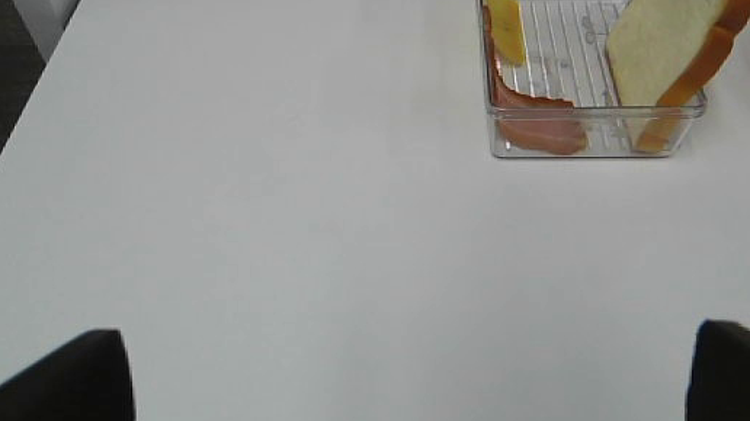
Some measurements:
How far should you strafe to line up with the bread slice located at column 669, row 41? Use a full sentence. The arm's lateral step to align the jaws with the bread slice located at column 669, row 41 is 6.5 in right.
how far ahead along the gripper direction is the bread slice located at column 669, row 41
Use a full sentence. In the gripper's forward direction, the gap from the tips to the bread slice located at column 669, row 41 measures 13.6 in.
